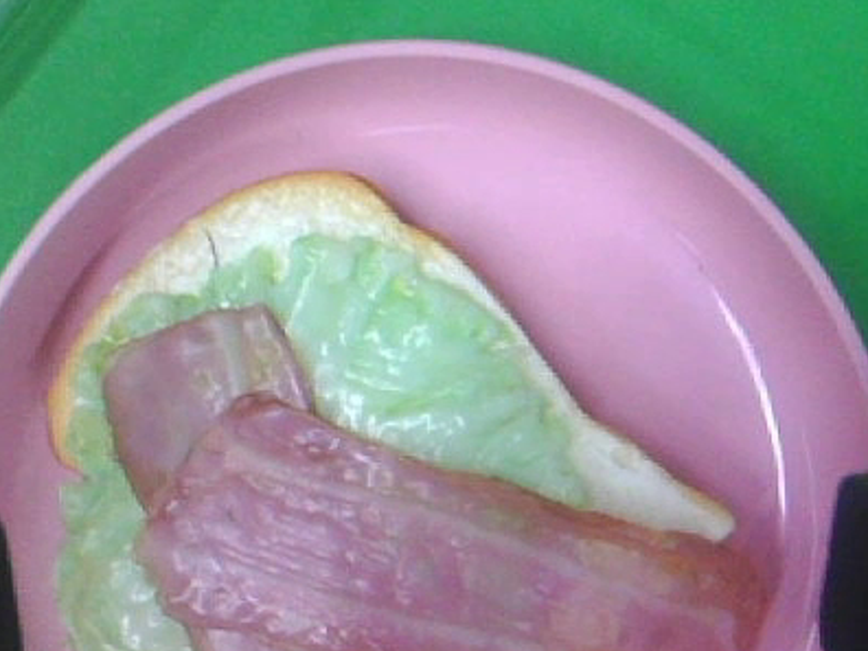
Query: Suppose the image is cut down the middle and the two halves trade places. Would the pink-red bacon strip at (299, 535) then sit in the left-hand half?
Result: no
Query: Dragging the pink-red bacon strip to the left in the image: away from the centre or toward the centre?
Result: away from the centre
Query: Which side edge, left or right, would the plate at (665, 286) leave the frame through if it took the shortest horizontal path out?
Result: right
